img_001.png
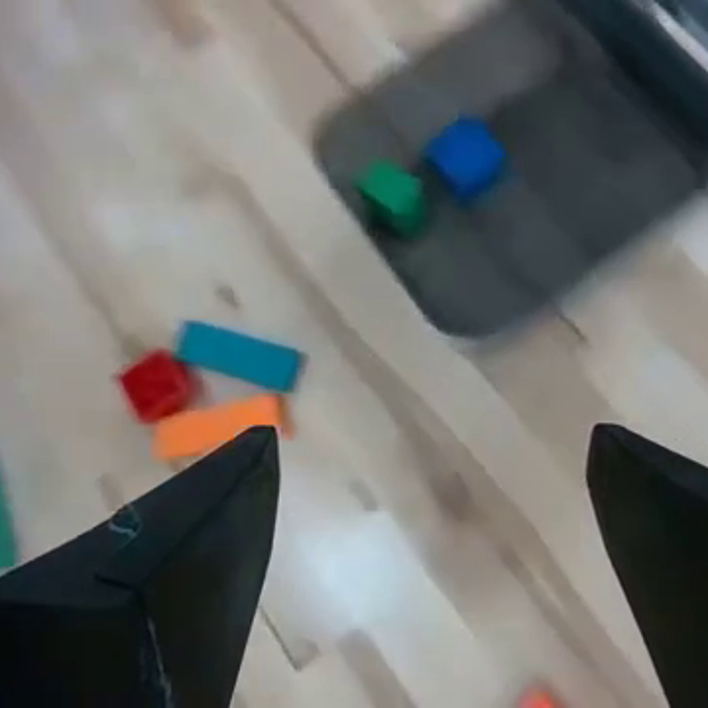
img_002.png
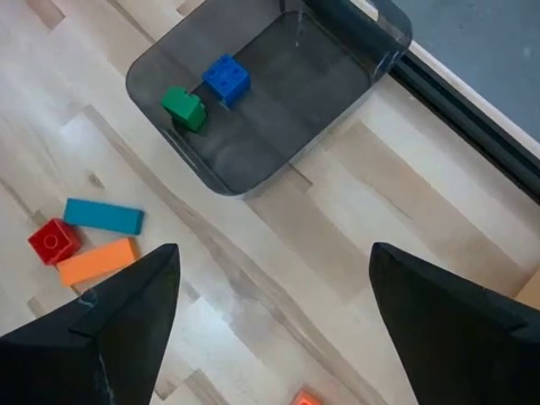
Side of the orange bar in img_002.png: left.
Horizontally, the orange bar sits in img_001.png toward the left.
